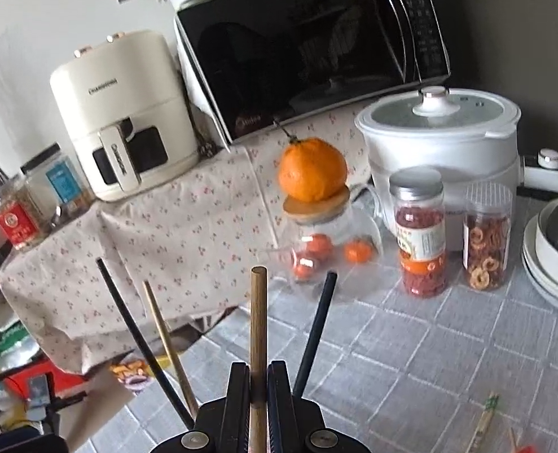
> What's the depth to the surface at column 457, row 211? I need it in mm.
about 355 mm
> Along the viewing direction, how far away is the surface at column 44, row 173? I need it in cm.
about 55.7 cm
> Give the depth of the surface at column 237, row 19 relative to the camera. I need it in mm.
about 469 mm
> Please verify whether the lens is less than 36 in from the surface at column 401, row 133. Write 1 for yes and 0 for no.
1
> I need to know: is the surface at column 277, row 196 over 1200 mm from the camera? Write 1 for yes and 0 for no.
0
